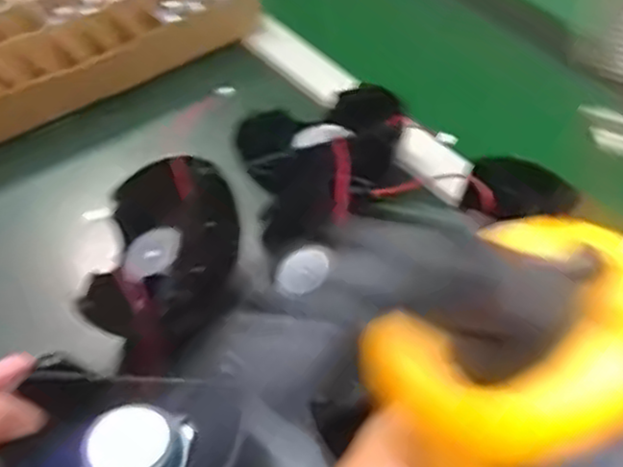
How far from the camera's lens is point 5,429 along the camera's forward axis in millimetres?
435

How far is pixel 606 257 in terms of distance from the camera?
9.6cm

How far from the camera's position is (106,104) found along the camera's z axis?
0.74 metres

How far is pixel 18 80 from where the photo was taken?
69.0cm

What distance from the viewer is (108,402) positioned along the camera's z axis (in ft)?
1.52

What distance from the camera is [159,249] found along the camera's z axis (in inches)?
21.67

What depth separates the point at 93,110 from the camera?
2.434ft
